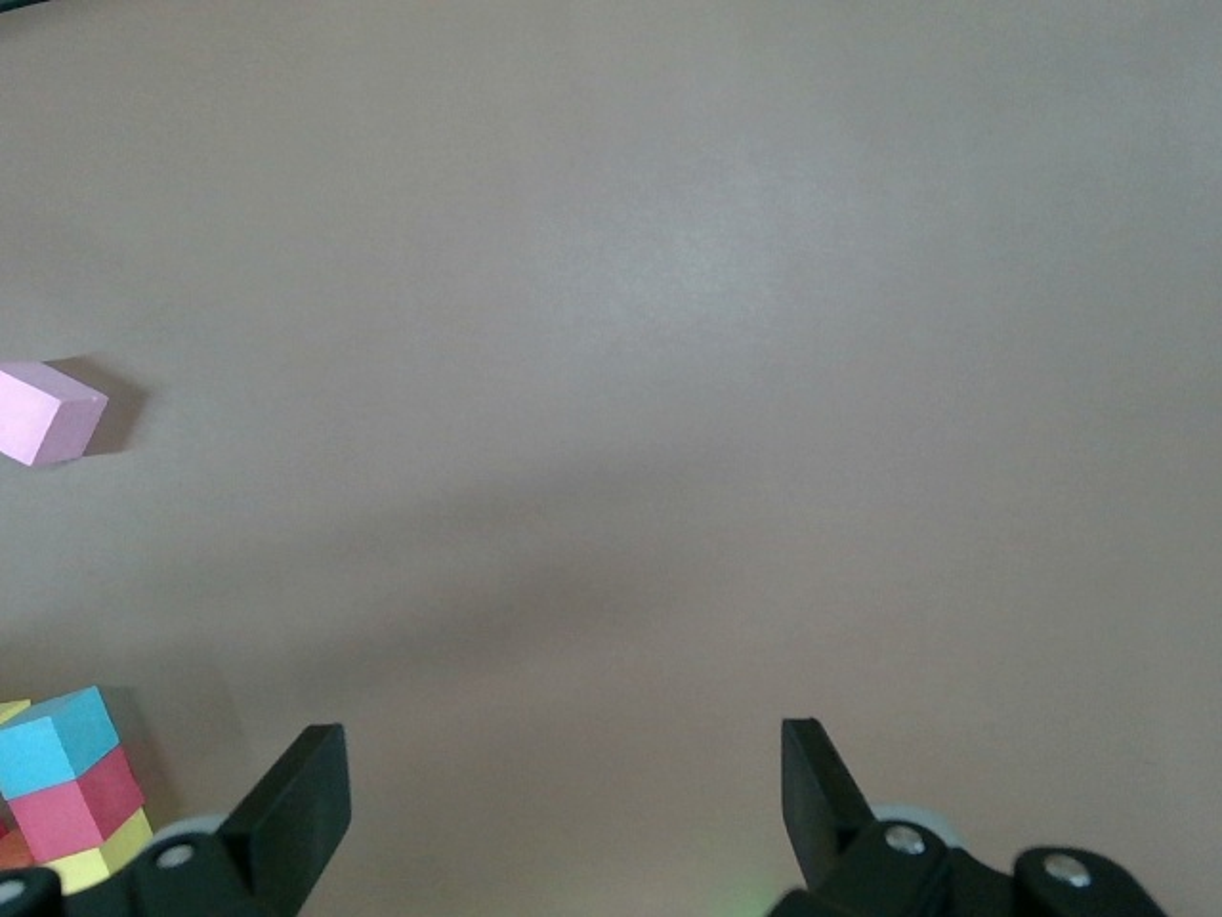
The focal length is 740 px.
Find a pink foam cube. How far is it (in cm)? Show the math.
Location: (48, 409)
Edges: (53, 369), (53, 461)
Size in pixels = 461 - 369 = 92 px
Actual size: about 7.7 cm
Depth = focal length * actual size / size in pixels = 740 * 7.7 / 92 = 61.9 cm
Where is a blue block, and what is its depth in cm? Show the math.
Location: (62, 736)
Edges: (39, 703), (64, 781)
Size in pixels = sqrt((64 - 39)^2 + (781 - 703)^2) = 82 px
Actual size: about 7.0 cm
Depth = focal length * actual size / size in pixels = 740 * 7.0 / 82 = 63.2 cm
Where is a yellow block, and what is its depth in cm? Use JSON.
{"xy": [86, 868], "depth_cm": 62.2}
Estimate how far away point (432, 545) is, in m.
0.648
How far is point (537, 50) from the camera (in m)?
0.597
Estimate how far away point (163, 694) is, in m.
0.661
